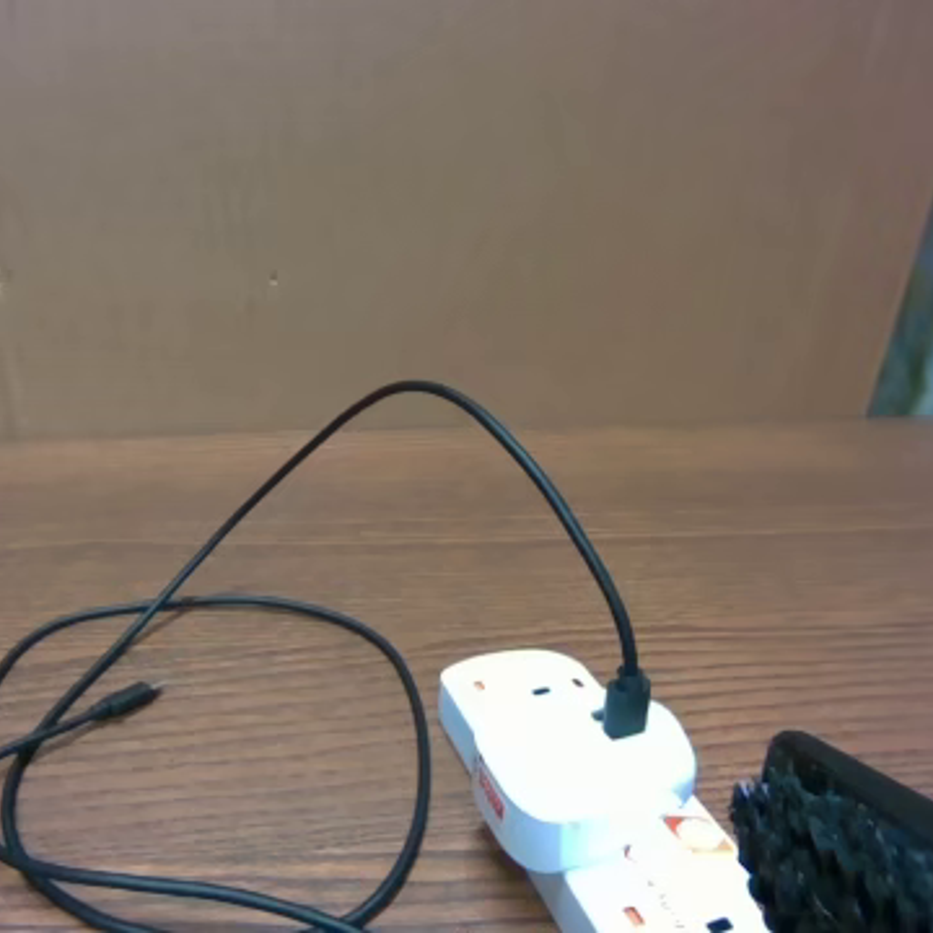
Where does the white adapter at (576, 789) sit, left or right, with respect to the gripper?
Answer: right
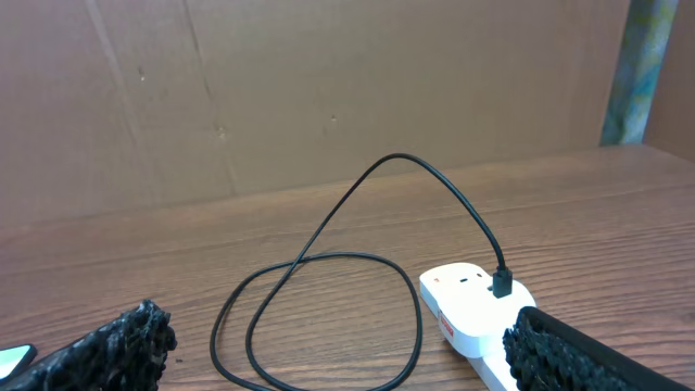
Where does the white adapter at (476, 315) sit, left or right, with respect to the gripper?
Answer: right
